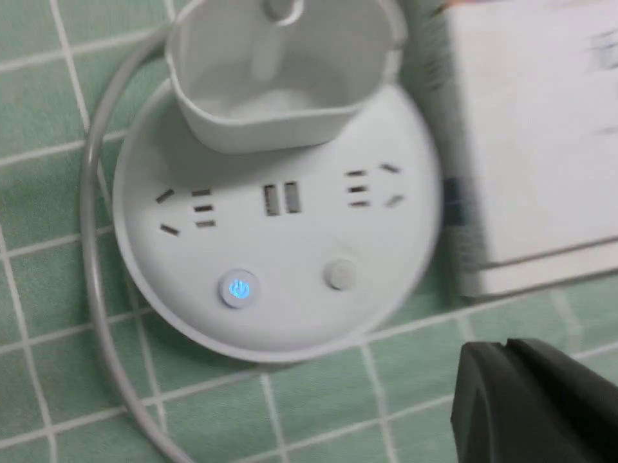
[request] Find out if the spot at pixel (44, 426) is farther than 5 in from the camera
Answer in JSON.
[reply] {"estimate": true}
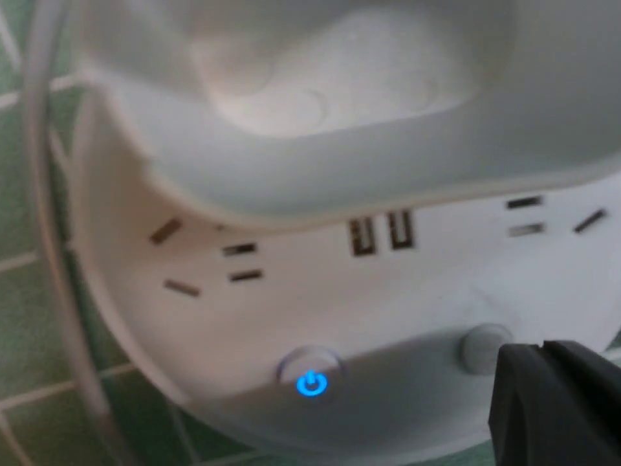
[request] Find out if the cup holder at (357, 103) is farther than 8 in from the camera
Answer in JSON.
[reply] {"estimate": false}
